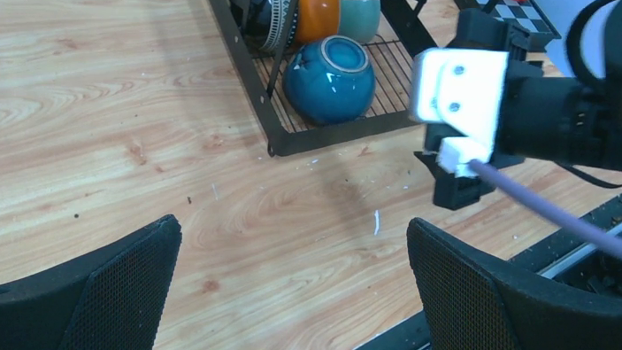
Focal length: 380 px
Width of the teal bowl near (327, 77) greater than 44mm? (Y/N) Y.
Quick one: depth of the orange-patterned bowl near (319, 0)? 478mm.
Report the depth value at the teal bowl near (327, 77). 440mm.
